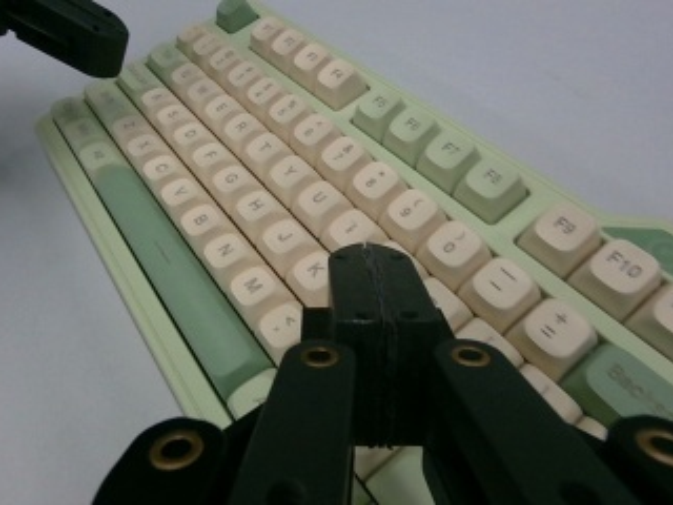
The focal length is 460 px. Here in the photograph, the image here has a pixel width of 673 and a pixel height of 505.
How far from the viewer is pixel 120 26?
0.186m

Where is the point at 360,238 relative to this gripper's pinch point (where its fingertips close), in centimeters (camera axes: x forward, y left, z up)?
(4.0, -0.2, 1.1)

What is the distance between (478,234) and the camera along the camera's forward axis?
142 mm

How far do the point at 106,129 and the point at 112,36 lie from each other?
1.95 inches

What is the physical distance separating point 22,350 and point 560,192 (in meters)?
0.211

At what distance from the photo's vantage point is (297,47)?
0.695ft

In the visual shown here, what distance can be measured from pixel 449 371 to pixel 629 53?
25.3 cm

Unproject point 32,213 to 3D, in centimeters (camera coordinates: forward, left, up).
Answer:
(22.3, 15.2, 1.9)

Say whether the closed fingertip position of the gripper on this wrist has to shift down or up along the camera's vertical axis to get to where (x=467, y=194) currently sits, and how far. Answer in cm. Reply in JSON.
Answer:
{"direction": "up", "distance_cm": 2.6}

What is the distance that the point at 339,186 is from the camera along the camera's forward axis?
0.558 feet

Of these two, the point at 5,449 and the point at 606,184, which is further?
the point at 606,184

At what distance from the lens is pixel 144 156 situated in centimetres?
19.3

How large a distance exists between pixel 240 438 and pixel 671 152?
0.219 metres

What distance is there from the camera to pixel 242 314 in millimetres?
145

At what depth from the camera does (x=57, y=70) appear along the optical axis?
0.303m

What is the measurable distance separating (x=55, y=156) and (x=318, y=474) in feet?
0.728

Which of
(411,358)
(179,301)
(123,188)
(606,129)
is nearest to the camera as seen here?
(411,358)

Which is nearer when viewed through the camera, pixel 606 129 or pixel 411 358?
pixel 411 358

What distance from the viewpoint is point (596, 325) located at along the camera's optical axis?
0.128m

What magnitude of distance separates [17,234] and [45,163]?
0.166 ft

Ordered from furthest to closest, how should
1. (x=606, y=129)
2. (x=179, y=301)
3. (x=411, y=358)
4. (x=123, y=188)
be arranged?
1. (x=606, y=129)
2. (x=123, y=188)
3. (x=179, y=301)
4. (x=411, y=358)

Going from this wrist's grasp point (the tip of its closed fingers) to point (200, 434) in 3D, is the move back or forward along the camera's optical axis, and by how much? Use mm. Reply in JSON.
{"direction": "back", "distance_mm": 56}

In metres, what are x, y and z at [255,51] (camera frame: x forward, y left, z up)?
(0.231, 0.041, 0.102)

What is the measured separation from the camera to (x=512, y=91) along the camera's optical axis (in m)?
0.233

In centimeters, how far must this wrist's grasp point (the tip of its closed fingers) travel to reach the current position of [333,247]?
4.4

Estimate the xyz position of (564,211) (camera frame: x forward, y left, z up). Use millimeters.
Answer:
(140, -69, 12)
